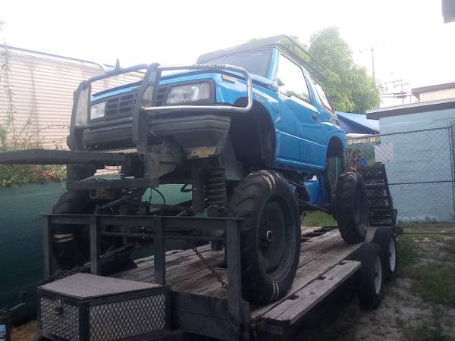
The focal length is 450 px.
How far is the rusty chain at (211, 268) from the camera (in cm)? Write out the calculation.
Edge pixels: (193, 247), (227, 288)
Actual size ≈ 38.3 cm
Size in pixels = √((227 − 193)² + (288 − 247)²) = 53 px
Distance from the camera = focal length × actual size / size in pixels = 450 × 38.3 / 53 = 325.2 cm
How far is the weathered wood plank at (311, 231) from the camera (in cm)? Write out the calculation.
Edge pixels: (301, 229), (321, 229)
Actual size ≈ 34.7 cm
Size in pixels = 321 − 301 = 20 px
Distance from the camera = focal length × actual size / size in pixels = 450 × 34.7 / 20 = 780.8 cm
